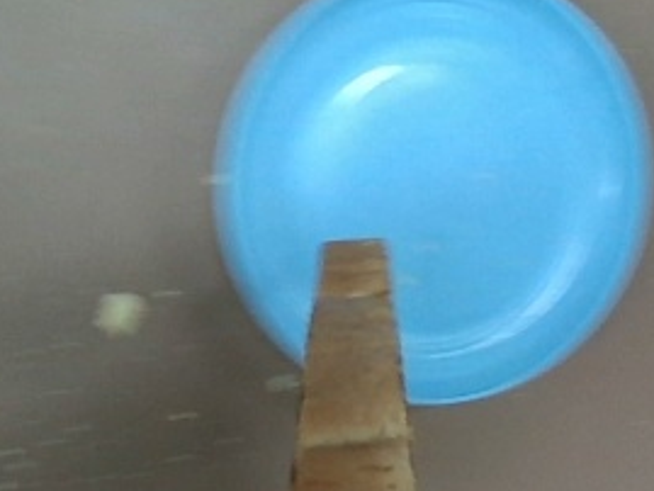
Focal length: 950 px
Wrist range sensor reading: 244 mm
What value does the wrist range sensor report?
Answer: 244 mm
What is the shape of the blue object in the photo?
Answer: The blue object is round.
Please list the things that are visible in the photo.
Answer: The photo shows a blue plate, a brown wood-like bar, a small pale yellowish object and some small light specks on a greyish-brown surface.
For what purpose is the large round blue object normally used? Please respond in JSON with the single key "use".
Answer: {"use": "holding or serving food"}
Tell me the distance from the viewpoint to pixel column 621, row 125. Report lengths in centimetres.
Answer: 44.8 cm
